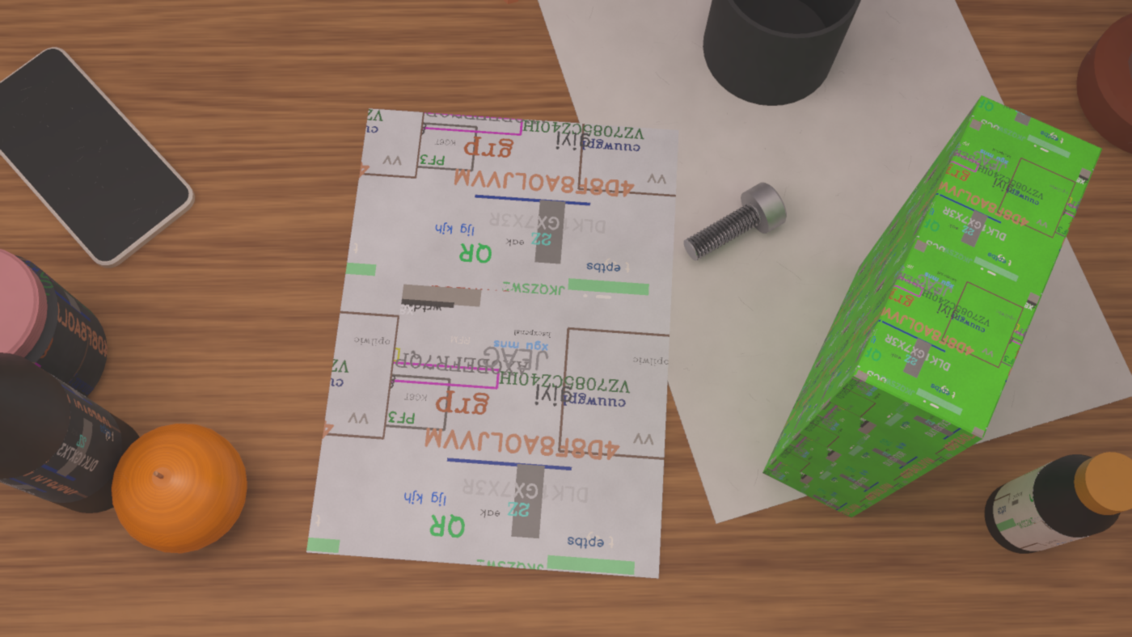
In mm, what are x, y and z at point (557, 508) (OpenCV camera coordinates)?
(-5, 115, 692)

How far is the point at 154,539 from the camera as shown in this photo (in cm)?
63.5

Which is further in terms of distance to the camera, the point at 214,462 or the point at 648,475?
the point at 648,475

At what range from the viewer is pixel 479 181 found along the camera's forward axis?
760mm

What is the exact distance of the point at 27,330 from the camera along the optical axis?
0.621 meters

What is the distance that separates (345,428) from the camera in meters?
0.707

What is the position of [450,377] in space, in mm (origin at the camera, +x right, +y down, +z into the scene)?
(-72, 37, 717)

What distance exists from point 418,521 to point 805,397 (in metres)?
0.241

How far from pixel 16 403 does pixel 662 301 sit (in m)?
0.378

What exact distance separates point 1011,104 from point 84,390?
0.633m

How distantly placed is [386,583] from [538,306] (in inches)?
7.65

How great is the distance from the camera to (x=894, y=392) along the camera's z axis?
19.12 inches

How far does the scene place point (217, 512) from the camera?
0.640m

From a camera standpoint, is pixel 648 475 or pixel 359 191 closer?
pixel 648 475

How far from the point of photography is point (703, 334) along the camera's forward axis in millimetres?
728

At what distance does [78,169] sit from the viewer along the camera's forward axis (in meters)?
0.752

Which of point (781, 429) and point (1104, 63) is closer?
point (781, 429)
